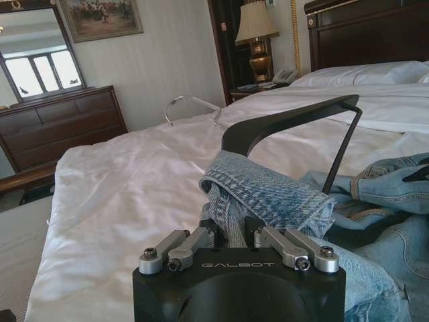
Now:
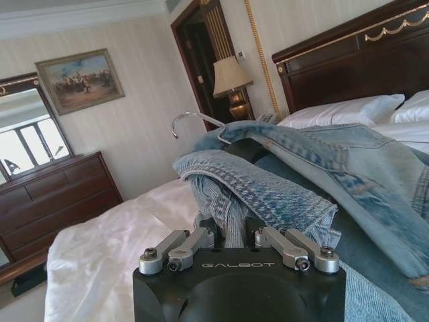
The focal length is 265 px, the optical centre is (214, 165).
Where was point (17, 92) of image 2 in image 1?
[33, 10]
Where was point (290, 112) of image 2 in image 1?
[312, 70]
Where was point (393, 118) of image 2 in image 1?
[421, 80]
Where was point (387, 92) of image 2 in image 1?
[420, 58]
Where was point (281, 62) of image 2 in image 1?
[313, 14]
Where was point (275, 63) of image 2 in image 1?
[306, 14]
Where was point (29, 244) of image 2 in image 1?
[37, 166]
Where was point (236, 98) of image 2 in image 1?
[258, 49]
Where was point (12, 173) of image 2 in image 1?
[24, 95]
